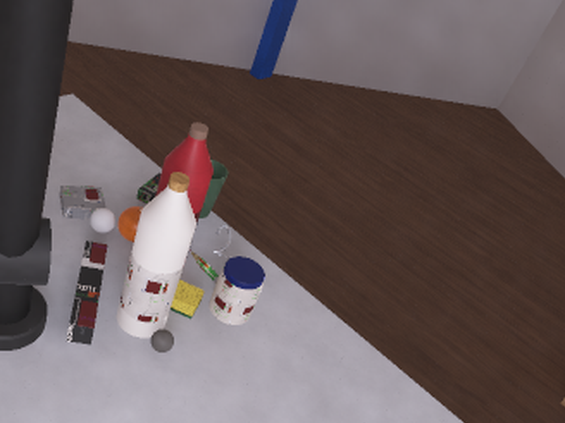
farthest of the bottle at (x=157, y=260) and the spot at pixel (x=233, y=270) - the spot at pixel (x=233, y=270)
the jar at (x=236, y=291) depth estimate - 114.1 centimetres
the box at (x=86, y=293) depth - 107.8 centimetres
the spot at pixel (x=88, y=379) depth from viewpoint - 99.5 centimetres
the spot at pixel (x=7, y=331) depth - 97.1 centimetres
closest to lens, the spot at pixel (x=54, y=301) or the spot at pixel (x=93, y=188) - the spot at pixel (x=54, y=301)
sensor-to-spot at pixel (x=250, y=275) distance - 115.5 centimetres
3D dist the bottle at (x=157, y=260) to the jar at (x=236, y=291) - 19.4 centimetres
